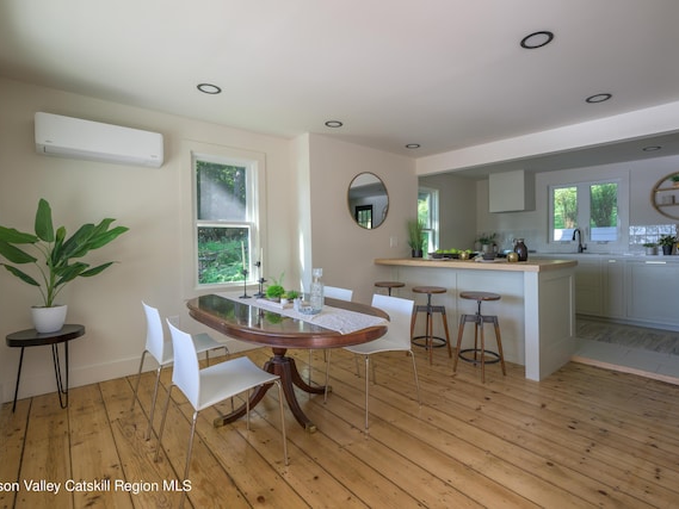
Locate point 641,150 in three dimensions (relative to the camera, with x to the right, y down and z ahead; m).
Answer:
(3.90, -1.34, 4.48)

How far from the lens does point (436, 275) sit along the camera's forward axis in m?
3.99

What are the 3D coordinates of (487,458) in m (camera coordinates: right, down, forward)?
(0.80, 1.10, 1.90)

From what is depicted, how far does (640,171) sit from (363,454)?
18.7 ft

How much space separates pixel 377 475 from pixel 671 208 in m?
5.62

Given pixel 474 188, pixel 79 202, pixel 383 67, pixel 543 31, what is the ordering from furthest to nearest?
1. pixel 474 188
2. pixel 79 202
3. pixel 383 67
4. pixel 543 31

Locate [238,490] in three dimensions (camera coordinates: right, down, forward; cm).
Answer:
(-48, 112, 170)

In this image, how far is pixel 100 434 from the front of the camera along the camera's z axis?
7.35 ft

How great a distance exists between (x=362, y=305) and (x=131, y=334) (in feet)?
7.04

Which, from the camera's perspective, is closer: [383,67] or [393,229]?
[383,67]

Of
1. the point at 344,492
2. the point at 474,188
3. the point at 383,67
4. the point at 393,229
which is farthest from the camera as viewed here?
the point at 474,188

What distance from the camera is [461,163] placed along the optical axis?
447cm

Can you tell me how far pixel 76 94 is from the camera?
296cm

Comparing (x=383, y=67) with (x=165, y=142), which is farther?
(x=165, y=142)

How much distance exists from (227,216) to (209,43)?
1940 mm

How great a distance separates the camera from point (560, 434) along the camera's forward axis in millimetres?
2115

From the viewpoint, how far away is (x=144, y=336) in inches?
131

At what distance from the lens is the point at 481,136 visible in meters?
3.90

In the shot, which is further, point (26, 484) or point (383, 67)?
point (383, 67)

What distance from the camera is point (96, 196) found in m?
3.06

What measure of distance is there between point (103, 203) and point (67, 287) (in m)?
0.74

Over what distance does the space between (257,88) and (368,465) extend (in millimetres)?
2687

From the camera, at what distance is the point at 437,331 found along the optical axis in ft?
13.5
